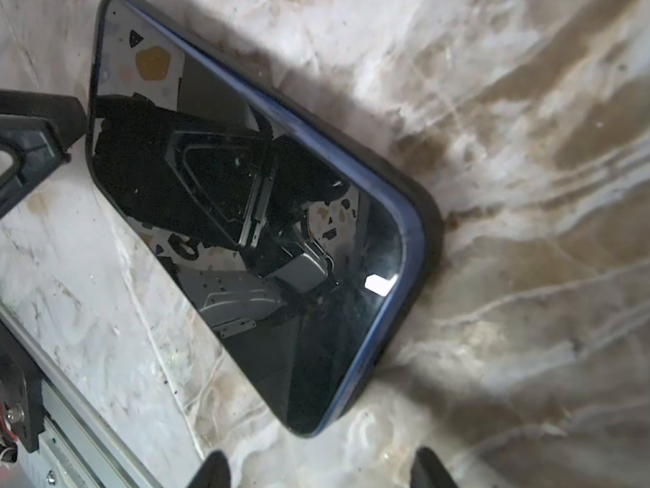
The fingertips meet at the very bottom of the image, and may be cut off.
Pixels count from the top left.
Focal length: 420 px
**Which way and how far, horizontally and vertically, to line the fingers up with the phone? [cm] No need to be exact. Number only. Count right and up as positive.**
(-1, 4)

**how far forward along the tool axis is the phone relative to the finger tips
[cm] No need to be exact. Number only.**
4

